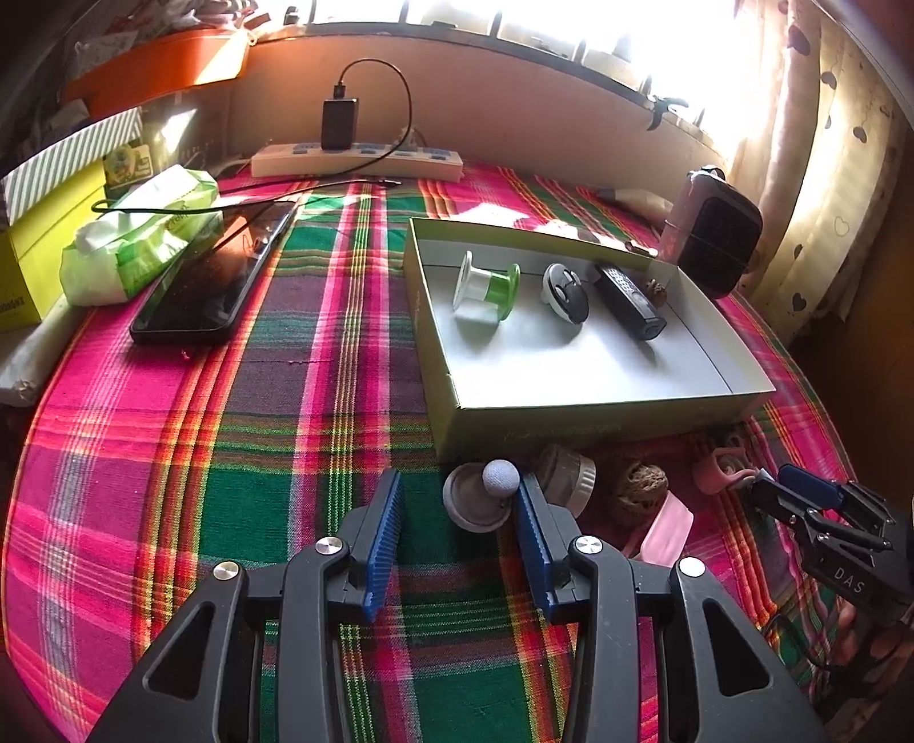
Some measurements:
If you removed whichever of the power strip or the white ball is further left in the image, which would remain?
The white ball.
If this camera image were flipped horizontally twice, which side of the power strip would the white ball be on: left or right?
Right.
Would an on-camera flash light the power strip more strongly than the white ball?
No.
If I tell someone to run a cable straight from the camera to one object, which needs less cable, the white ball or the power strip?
The white ball.
